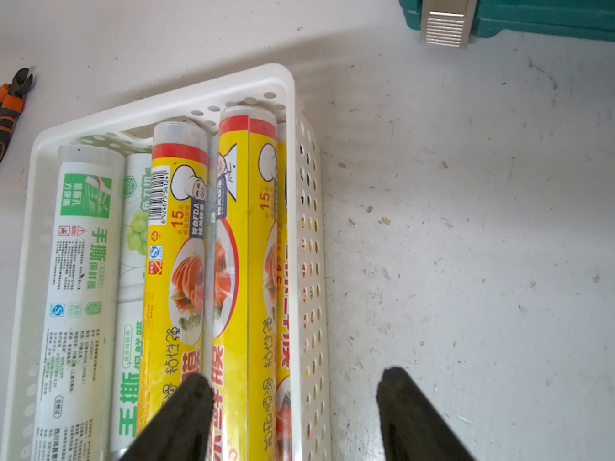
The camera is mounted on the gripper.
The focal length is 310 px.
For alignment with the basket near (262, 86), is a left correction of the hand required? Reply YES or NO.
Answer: YES
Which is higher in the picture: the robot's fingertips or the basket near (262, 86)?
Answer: In the picture, the basket near (262, 86) appears higher than the robot's fingertips.
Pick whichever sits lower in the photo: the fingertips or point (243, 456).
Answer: Point (243, 456) is lower in the photo.
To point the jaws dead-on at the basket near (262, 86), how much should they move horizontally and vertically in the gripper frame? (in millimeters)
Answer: Move 17 mm left and 71 mm up.
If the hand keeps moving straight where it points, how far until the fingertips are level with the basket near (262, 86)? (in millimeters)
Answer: Around 143 mm forward.
